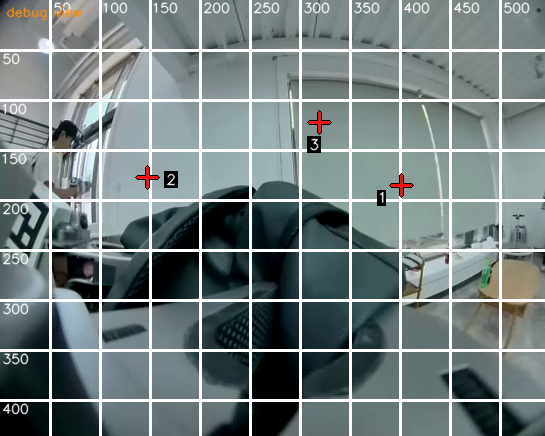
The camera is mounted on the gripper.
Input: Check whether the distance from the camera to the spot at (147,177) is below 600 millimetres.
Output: no
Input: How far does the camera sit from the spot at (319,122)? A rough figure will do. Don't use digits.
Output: one thousand one hundred sixty-eight millimetres
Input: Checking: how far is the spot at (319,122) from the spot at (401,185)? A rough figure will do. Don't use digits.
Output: nine hundred sixty-seven millimetres
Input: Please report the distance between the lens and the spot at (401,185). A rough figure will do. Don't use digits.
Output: one thousand one hundred twenty-three millimetres
